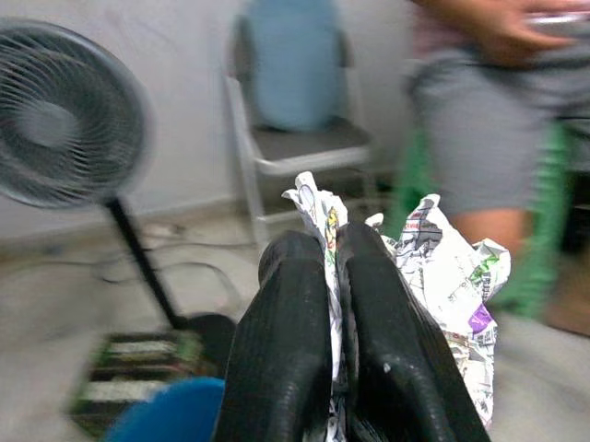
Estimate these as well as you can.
Straight-line distance, point (114,335) to the crumpled paper wrapper at (442,286)?
=> Roughly 37.1 inches
Straight-line distance, point (471,168) to point (479,227)?
=> Roughly 3.7 inches
Straight-line distance, point (558,401) to point (92,352)?
=> Roughly 44.4 inches
Straight-line distance, point (207,364) to point (522,332)?
=> Roughly 31.1 inches
The crumpled paper wrapper at (442,286) is less than 2 inches from camera, true? (Y/N)
=> N
i need the depth for point (207,364)
=> Roughly 32.2 inches
